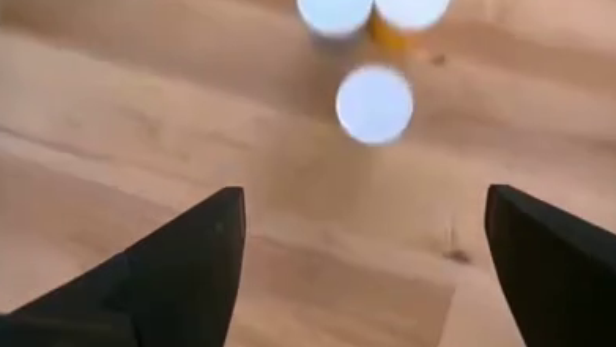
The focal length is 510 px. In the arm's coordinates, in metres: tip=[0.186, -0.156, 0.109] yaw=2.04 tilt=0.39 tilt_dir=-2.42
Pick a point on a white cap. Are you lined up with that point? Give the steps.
White cap: at (374, 104)
Where the gripper would land: (374, 162)
Offset right in the picture: about 0.000 m
Offset up in the picture: about 0.024 m
Picture right, in the arm's axes = (cos(yaw), sin(yaw)) = (cos(2.04), sin(2.04)) = (-0.452, 0.892)
Picture up, in the arm's axes = (-sin(yaw), cos(yaw)) = (-0.892, -0.452)
Move = offset right * picture right + offset up * picture up = 0.000 * (-0.452, 0.892) + 0.024 * (-0.892, -0.452) = (-0.021, -0.011) m
Target = tip + move = (0.186, -0.156) + (-0.021, -0.011) = (0.165, -0.167) m
Length of the move = sqrt((-0.021)^2 + (-0.011)^2) = 0.024 m
Lined up (within 0.02 m)? 0.024 >= 0.02, so no
